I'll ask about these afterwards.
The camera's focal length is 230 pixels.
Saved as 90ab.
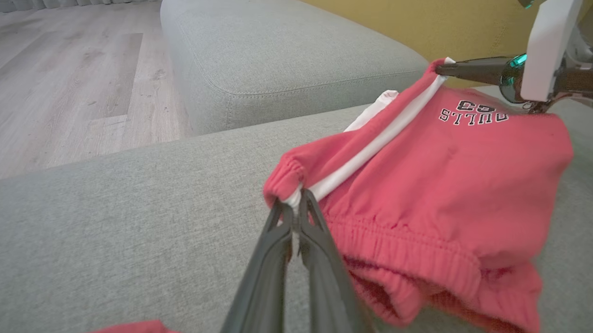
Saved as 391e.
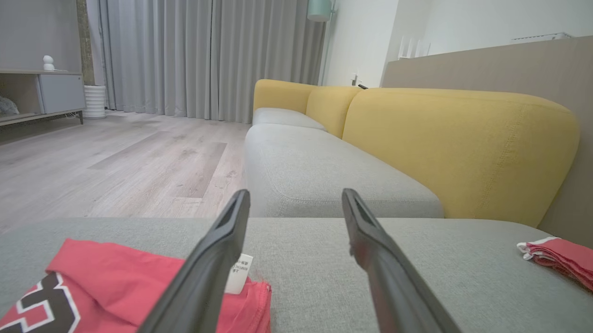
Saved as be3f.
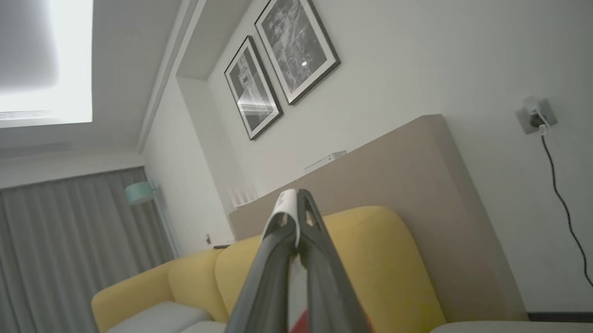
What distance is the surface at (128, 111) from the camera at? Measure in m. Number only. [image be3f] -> 2.457
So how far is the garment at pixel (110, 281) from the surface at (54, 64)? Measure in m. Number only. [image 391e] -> 3.204
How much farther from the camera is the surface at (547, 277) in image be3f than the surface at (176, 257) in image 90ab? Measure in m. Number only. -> 0.633
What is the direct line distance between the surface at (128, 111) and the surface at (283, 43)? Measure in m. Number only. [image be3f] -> 2.029
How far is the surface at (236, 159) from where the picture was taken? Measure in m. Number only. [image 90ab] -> 0.196
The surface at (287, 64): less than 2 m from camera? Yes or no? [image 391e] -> No
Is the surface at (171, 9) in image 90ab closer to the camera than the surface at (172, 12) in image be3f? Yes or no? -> Yes
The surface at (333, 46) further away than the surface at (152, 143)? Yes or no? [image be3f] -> No
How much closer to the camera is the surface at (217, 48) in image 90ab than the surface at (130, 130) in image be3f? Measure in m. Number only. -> 2.299
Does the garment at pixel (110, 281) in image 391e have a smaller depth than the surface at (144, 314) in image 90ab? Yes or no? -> No
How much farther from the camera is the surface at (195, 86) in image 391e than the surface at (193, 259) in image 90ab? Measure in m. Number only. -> 3.138
